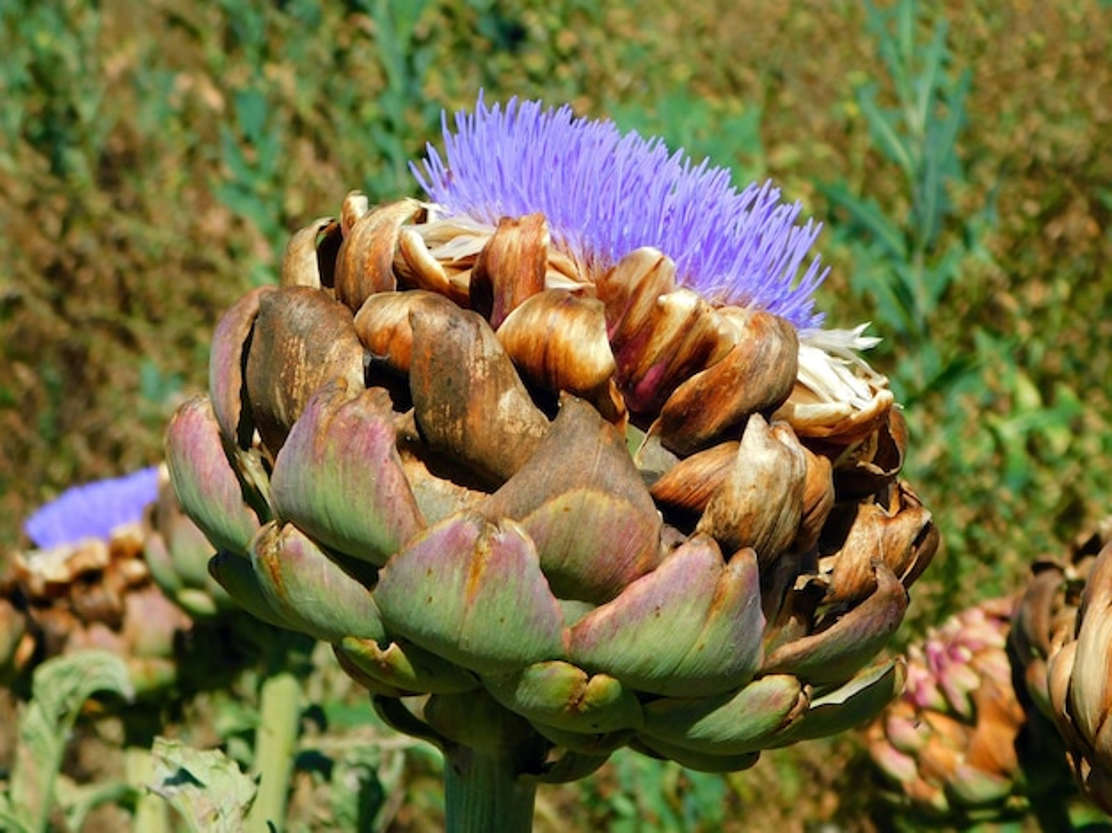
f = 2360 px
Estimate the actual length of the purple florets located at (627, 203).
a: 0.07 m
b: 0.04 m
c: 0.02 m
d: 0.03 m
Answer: a
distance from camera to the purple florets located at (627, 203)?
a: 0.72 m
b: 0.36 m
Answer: b
